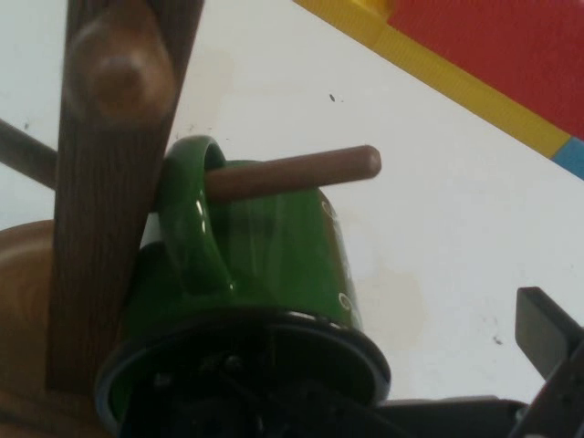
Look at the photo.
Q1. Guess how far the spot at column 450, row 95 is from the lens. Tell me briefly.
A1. The depth is 0.780 m.

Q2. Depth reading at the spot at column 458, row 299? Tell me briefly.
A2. It's about 0.368 m away.

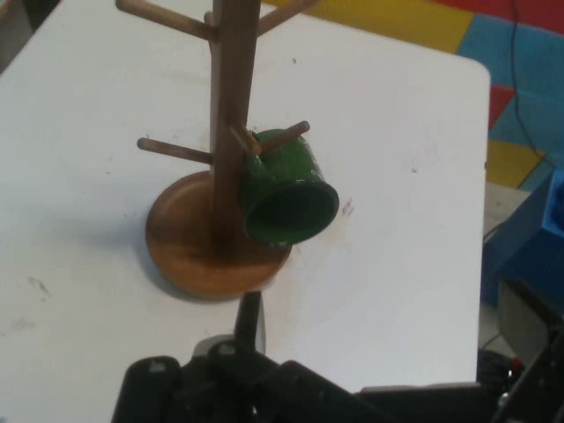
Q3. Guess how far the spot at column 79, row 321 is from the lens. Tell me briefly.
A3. The depth is 0.496 m.

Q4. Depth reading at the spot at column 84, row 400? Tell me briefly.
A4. It's about 0.460 m away.

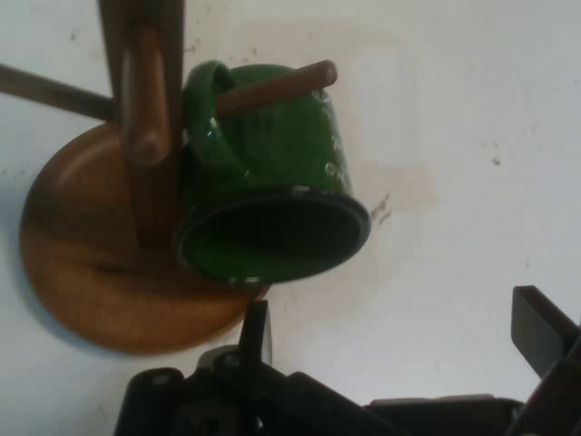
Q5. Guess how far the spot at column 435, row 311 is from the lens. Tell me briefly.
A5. The depth is 0.361 m.

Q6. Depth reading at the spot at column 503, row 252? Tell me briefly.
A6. It's about 0.387 m away.

